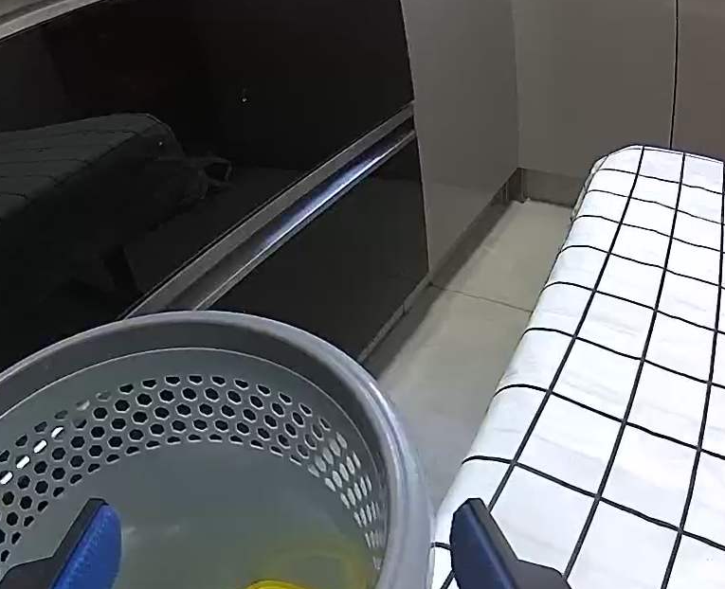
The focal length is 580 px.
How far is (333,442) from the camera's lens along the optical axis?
11.21 inches

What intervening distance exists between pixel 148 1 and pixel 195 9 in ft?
0.17

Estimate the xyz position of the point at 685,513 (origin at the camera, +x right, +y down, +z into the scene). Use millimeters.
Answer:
(136, 83, 201)

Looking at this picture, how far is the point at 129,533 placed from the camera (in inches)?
14.11

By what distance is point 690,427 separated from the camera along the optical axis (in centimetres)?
23.7

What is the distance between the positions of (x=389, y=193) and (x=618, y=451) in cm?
61.5

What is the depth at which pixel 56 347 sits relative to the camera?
0.30m

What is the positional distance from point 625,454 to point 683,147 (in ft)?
3.53

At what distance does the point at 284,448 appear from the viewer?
1.063 ft

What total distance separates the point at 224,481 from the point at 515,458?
20.6cm

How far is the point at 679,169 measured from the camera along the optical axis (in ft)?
1.46

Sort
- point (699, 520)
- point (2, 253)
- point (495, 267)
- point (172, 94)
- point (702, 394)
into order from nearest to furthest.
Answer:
point (699, 520)
point (702, 394)
point (2, 253)
point (172, 94)
point (495, 267)

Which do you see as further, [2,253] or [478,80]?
[478,80]

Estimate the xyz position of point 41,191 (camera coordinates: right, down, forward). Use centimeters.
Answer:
(-22.1, -7.9, 36.1)

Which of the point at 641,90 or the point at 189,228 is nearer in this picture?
the point at 189,228

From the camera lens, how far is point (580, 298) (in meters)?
0.32

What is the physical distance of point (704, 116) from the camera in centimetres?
99.9

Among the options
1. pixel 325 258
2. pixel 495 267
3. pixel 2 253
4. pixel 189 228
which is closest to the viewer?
pixel 2 253

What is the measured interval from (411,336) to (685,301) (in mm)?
682

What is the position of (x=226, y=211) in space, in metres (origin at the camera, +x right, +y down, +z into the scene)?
(-0.126, -0.079, 0.532)

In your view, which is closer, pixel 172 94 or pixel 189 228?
pixel 172 94

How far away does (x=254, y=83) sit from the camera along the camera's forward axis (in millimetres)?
526

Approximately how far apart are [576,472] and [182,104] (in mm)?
406
